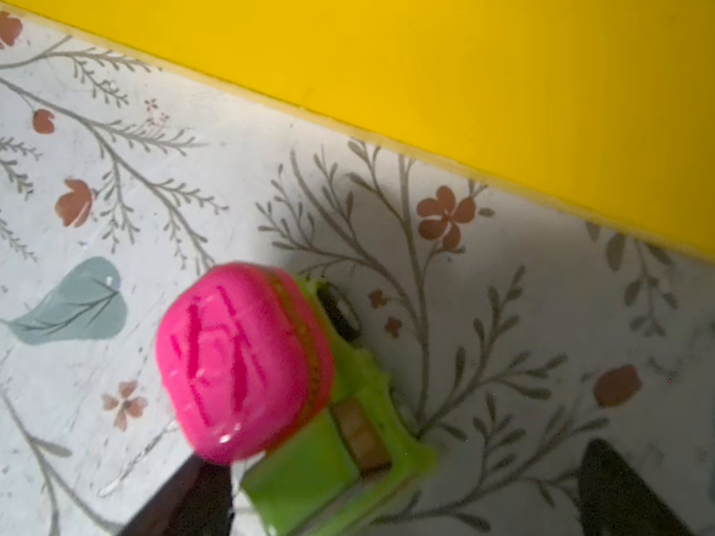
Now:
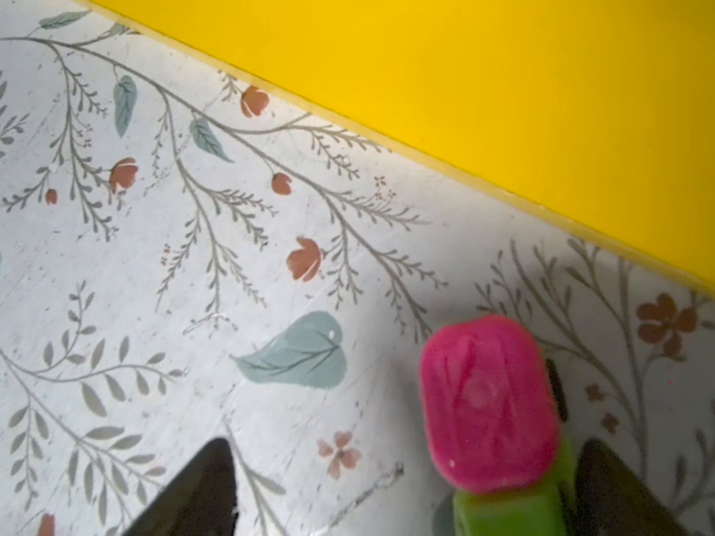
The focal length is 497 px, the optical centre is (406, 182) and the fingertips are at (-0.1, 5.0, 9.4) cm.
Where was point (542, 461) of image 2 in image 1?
[301, 398]
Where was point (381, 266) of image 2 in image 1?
[157, 199]
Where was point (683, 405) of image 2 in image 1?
[462, 297]
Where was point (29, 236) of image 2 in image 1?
out of view
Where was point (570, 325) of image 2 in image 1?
[353, 233]
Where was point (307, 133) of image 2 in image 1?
[68, 59]
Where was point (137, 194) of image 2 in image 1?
out of view
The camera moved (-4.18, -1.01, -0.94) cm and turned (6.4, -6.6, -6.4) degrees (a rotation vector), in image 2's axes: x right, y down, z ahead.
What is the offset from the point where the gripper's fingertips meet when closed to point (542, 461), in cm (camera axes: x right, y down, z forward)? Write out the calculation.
Match in image 1: (301, 398)
Lens distortion: small
Corrected for the turn = (301, 398) rotated by (-6.4, 6.6, 6.4) degrees = (328, 452)
Disparity in x = 328 − 542 = -214 px
Pixels from centre = 328 − 406 = -78 px
Depth = (focal length × move right − pixels from centre × move ahead) ÷ disparity = (497 × (-4.18) − (-78) × (-0.94)) ÷ (-214) = (-2077.46 − 73.32) ÷ (-214) = -2150.78 ÷ (-214) = 10.1 cm
Right of the camera ≈ 2.8 cm
Down from the camera ≈ 5.4 cm
From the fingertips = (right, down, depth) − fingertips = (2.8, 5.4, 10.1) − (-0.1, 5.0, 9.4) = (2.9, 0.4, 0.7) cm
If I closed now, would that point be between the fingertips? maybe
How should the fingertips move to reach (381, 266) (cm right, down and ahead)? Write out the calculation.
Match in image 1: (157, 199)
Lens distortion: small
Corrected for the turn = (157, 199) rotated by (-6.4, 6.6, 6.4) degrees = (220, 229)
Disparity in x = 220 − 381 = -161 px
Pixels from centre = 220 − 406 = -186 px
Depth = (focal length × move right − pixels from centre × move ahead) ÷ disparity = (497 × (-4.18) − (-186) × (-0.94)) ÷ (-161) = (-2077.46 − 174.84) ÷ (-161) = -2252.3 ÷ (-161) = 14.0 cm
Right of the camera ≈ -0.7 cm
Down from the camera ≈ 2.2 cm
From the fingertips = (right, down, depth) − fingertips = (-0.7, 2.2, 14.0) − (-0.1, 5.0, 9.4) = (-0.6, -2.8, 4.6) cm
If I closed now, would that point be between the fingertips? no
